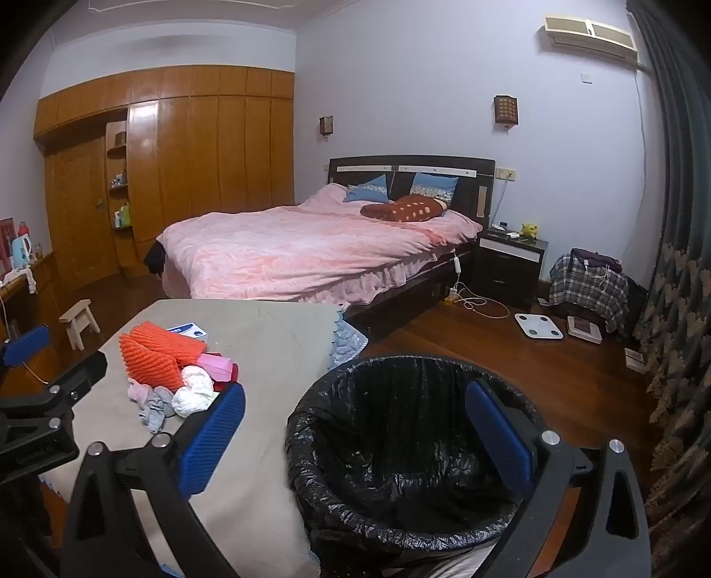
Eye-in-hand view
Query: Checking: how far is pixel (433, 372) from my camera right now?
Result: 17.2 inches.
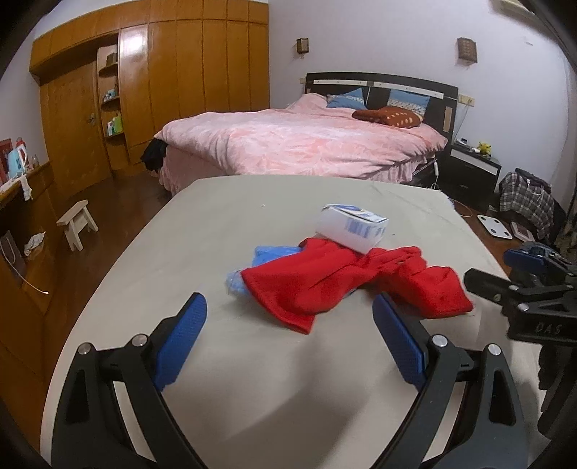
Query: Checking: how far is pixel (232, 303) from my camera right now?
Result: 7.8 inches.
